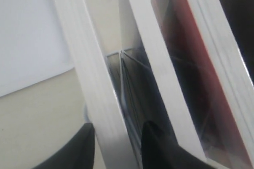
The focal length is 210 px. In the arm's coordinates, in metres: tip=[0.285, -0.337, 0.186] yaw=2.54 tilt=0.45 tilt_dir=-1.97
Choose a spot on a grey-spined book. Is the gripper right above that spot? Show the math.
Grey-spined book: pixel (102, 105)
Spot straight below the gripper: (121, 146)
Offset right in the picture: about -0.010 m
Offset up in the picture: about 0.023 m
Picture right, in the arm's axes = (cos(yaw), sin(yaw)) = (cos(2.54), sin(2.54)) = (-0.824, 0.566)
Picture up, in the arm's axes = (-sin(yaw), cos(yaw)) = (-0.566, -0.824)
Move = offset right * picture right + offset up * picture up = -0.010 * (-0.824, 0.566) + 0.023 * (-0.566, -0.824) = (-0.005, -0.025) m
New position = tip + move = (0.285, -0.337) + (-0.005, -0.025) = (0.280, -0.362) m
Length of the move = sqrt((-0.005)^2 + (-0.025)^2) = 0.025 m
Lined up (within 0.02 m)? 0.025 >= 0.02, so no
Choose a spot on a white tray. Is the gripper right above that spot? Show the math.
White tray: pixel (22, 41)
Spot straight below the gripper: (121, 146)
Offset right in the picture: about -0.186 m
Offset up in the picture: about 0.135 m
Picture right, in the arm's axes = (cos(yaw), sin(yaw)) = (cos(2.54), sin(2.54)) = (-0.824, 0.566)
Picture up, in the arm's axes = (-sin(yaw), cos(yaw)) = (-0.566, -0.824)
Move = offset right * picture right + offset up * picture up = -0.186 * (-0.824, 0.566) + 0.135 * (-0.566, -0.824) = (0.077, -0.217) m
New position = tip + move = (0.285, -0.337) + (0.077, -0.217) = (0.362, -0.554) m
Length of the move = sqrt(0.077^2 + (-0.217)^2) = 0.230 m
Lined up (within 0.02 m)? 0.230 >= 0.02, so no
